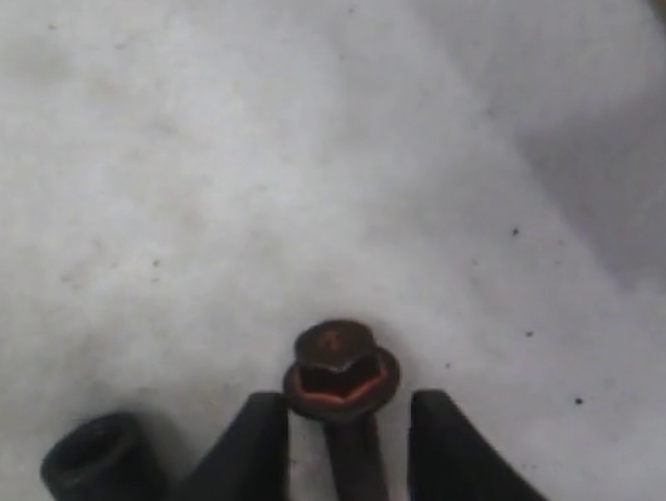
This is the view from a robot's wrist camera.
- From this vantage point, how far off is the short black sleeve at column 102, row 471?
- Its depth is about 120 mm.
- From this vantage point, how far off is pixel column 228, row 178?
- Its depth is about 118 mm.
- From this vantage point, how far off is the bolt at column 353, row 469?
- Its depth is about 128 mm.
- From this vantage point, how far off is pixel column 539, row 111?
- Its depth is about 117 mm.
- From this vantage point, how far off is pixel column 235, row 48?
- Its depth is about 111 mm.
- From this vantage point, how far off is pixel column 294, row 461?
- Its depth is about 141 mm.
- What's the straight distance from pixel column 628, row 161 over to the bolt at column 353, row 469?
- roughly 74 mm
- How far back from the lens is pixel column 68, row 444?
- Around 121 mm.
